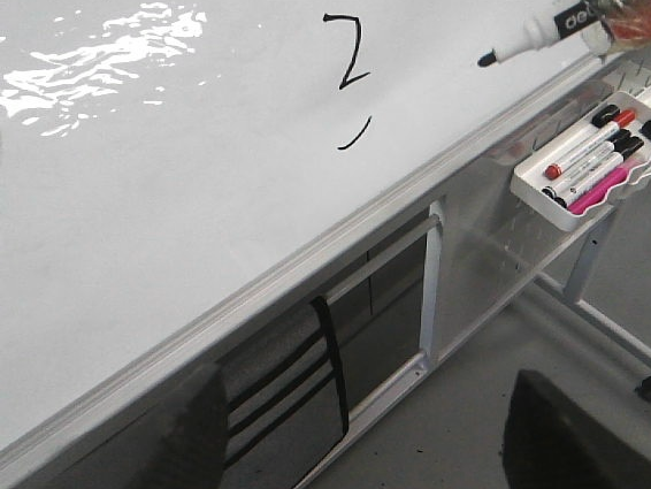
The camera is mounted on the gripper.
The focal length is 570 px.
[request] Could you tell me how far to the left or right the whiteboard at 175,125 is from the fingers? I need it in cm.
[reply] 9.9 cm to the left.
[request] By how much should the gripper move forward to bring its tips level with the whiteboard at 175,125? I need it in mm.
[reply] Roughly 208 mm.
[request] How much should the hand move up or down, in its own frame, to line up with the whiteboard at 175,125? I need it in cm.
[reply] 2.6 cm up.
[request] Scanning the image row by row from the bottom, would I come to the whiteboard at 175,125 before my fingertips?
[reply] No.
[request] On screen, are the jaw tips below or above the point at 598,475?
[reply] Above.
